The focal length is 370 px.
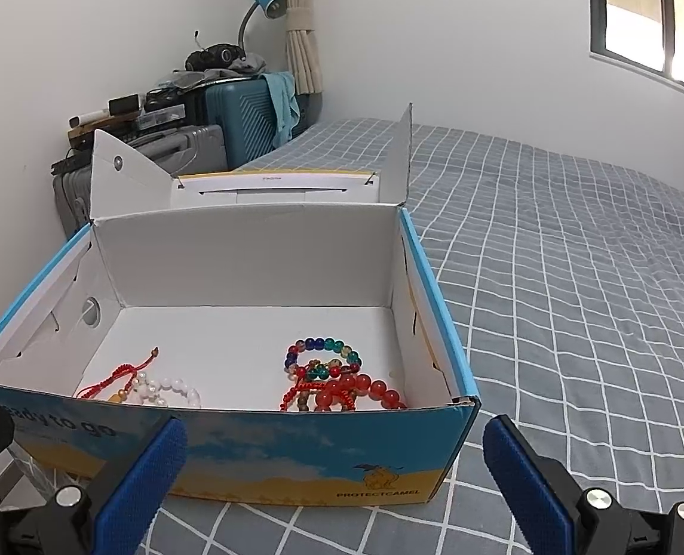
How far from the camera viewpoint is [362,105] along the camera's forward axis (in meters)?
1.277

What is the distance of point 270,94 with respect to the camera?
1.066 metres

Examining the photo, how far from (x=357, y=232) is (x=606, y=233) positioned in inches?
25.17

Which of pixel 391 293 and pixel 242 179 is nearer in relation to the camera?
pixel 391 293

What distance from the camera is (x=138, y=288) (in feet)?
1.254

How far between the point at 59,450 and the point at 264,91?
3.660ft

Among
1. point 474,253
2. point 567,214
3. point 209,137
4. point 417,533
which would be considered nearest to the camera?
point 417,533

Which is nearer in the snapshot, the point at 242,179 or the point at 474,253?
the point at 474,253

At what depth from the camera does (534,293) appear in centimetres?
43.3

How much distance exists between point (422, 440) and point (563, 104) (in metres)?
1.266

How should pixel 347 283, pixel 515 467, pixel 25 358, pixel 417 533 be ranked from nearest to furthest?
pixel 515 467 < pixel 417 533 < pixel 25 358 < pixel 347 283

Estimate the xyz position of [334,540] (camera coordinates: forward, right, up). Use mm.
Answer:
(192, -5, -167)

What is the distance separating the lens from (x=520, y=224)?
0.661 metres

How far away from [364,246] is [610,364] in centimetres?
29.7

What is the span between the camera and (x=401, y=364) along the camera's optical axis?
32.7cm

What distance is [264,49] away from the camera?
1.210m

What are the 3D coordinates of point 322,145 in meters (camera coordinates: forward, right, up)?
(1.108, -0.061, 0.418)

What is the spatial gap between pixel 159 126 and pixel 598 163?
133.2cm

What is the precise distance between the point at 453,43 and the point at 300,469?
1313 mm

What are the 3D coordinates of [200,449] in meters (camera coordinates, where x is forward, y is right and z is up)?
(0.169, -0.076, -0.090)

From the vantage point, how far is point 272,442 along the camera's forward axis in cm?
16.4

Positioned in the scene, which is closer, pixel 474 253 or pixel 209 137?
pixel 474 253

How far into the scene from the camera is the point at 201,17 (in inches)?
38.80
